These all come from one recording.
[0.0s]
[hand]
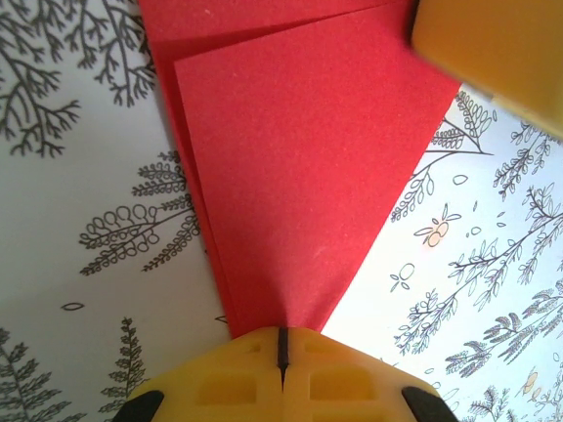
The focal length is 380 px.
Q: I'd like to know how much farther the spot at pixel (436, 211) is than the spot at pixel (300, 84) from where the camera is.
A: I'd say 3.7cm.
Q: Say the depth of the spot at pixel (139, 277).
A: Maybe 7.1cm.
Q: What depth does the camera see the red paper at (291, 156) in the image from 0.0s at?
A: The depth is 7.7cm.
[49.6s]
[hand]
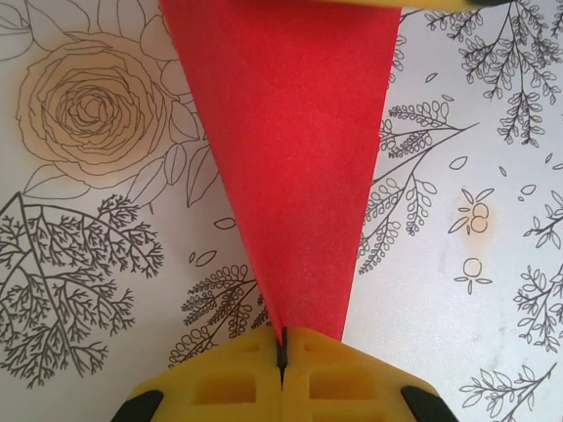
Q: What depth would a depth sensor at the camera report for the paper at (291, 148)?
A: It's about 9.9cm away.
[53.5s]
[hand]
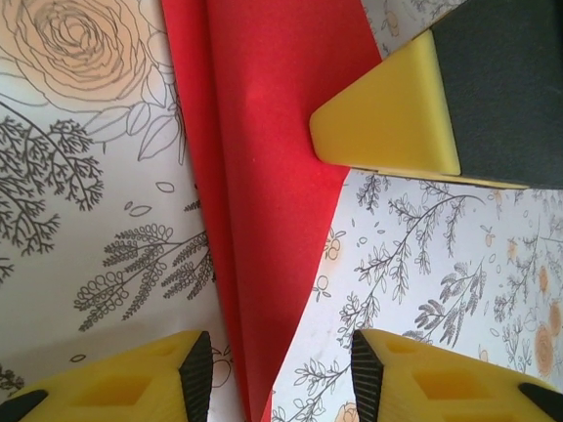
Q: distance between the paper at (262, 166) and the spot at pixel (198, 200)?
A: Somewhere around 2.3cm.
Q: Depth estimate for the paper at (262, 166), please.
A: Somewhere near 11.1cm.
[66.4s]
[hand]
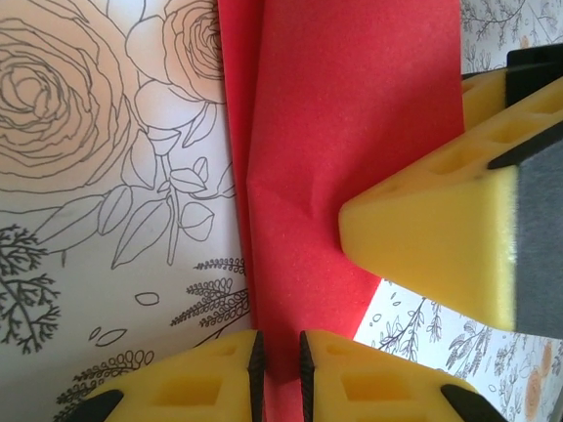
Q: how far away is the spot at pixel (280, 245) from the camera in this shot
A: Roughly 9.4cm.
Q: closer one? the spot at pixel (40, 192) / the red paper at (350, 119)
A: The spot at pixel (40, 192) is nearer.
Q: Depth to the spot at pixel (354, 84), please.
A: 8.8cm, roughly.
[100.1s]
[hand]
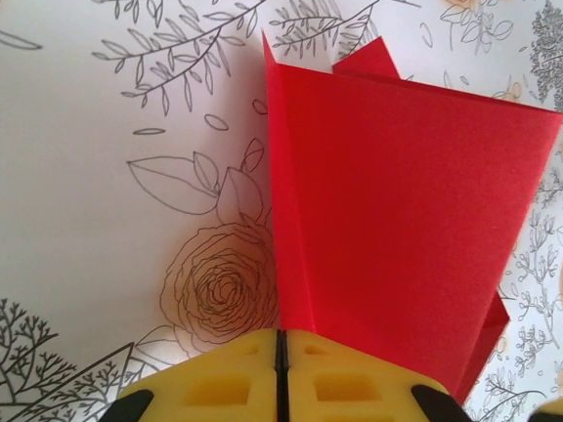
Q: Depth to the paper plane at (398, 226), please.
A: Somewhere near 12.4cm.
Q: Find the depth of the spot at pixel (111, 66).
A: Close to 9.0cm.
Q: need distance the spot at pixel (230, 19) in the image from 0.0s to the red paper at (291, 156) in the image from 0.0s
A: approx 2.8cm
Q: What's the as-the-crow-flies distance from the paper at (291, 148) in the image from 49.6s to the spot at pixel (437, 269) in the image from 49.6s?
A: Straight line: 5.4cm.
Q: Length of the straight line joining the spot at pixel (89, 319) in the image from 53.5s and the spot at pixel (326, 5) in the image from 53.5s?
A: Best guess: 11.7cm.
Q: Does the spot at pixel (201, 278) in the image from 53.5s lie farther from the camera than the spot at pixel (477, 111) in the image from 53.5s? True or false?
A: true
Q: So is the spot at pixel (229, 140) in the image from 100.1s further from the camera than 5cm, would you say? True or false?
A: true
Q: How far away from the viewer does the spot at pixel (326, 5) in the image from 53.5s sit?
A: Depth: 12.2cm.
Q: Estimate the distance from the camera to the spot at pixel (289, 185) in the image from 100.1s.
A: Looks like 12.0cm.
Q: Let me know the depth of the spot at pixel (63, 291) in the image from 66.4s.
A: 7.2cm.
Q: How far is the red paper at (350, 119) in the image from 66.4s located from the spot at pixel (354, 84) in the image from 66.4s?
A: Roughly 0.8cm.
